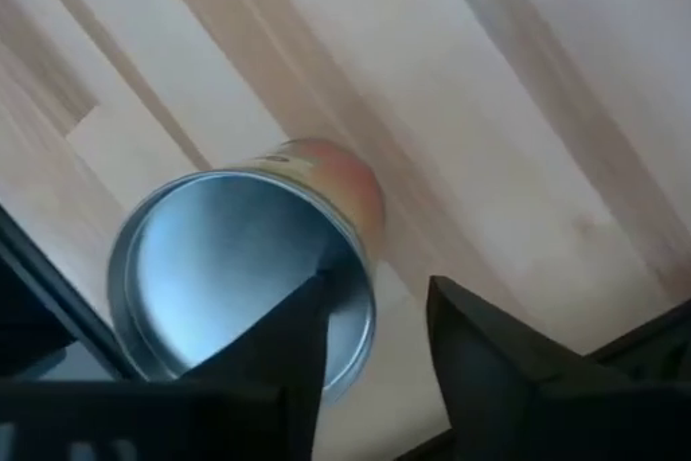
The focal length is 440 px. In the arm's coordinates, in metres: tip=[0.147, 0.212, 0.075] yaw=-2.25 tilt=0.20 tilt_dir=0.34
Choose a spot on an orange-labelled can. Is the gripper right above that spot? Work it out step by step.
Orange-labelled can: at (244, 293)
Spot straight below the gripper: (377, 297)
Gap right in the picture ≈ -0.029 m
Gap up in the picture ≈ 0.005 m
Picture right, in the arm's axes = (cos(yaw), sin(yaw)) = (cos(-2.25), sin(-2.25)) = (-0.628, -0.778)
Picture up, in the arm's axes = (-sin(yaw), cos(yaw)) = (0.778, -0.628)
Move = gap right × picture right + gap up × picture up = -0.029 × (-0.628, -0.778) + 0.005 × (0.778, -0.628) = (0.022, 0.019) m
Goal = tip + move = (0.147, 0.212) + (0.022, 0.019) = (0.169, 0.231) m
Length of the move = √(0.022² + 0.019²) = 0.029 m
Lined up (within 0.02 m)? 0.029 ≥ 0.02, so no
